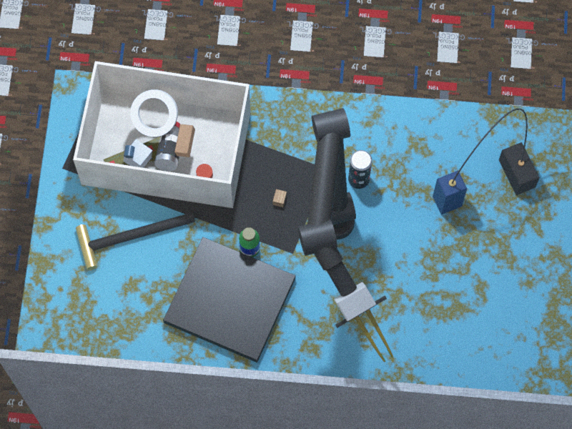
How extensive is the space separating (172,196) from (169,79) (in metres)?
0.287

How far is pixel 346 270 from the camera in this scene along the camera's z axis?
11.971 feet

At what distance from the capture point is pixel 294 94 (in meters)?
4.161

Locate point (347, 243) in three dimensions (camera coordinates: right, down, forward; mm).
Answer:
(151, 71, 4028)

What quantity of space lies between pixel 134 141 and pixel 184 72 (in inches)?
31.01

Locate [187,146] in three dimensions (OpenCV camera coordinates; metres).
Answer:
(-0.237, -0.163, 3.966)

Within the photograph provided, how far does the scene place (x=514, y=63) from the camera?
15.986ft

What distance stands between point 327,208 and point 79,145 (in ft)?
2.215

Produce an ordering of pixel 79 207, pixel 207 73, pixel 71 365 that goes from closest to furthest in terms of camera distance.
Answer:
1. pixel 71 365
2. pixel 79 207
3. pixel 207 73

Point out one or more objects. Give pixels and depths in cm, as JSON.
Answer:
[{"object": "cylinder", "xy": [129, 151], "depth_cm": 397.3}, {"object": "block", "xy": [279, 198], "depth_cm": 403.9}]

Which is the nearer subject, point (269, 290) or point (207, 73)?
point (269, 290)

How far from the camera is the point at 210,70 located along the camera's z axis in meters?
4.863

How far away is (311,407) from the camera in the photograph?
3986mm

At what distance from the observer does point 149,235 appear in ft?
13.235

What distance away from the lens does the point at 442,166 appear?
4.096 metres

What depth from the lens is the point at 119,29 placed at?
490.7cm

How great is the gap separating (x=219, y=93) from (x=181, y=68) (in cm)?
84.1

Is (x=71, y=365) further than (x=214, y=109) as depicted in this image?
No
